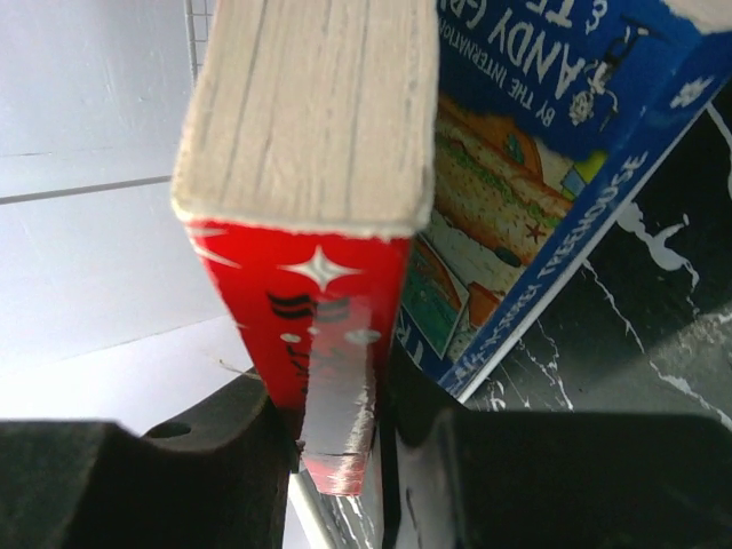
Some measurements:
Question: Depth of the red book located at x=312, y=286 from the viewer?
Answer: 58 mm.

Question: I'd like the distance from the camera to the blue book located at x=565, y=103.
Answer: Its depth is about 112 mm.

Question: In this picture, how far from the camera is the spot at x=267, y=175?
Answer: 50 mm from the camera.

Question: camera to the spot at x=530, y=252 longer than camera to the spot at x=40, y=248? (Y/N)
Answer: N

Question: The spot at x=674, y=301 is how far from the camera?
Answer: Its depth is about 139 mm.

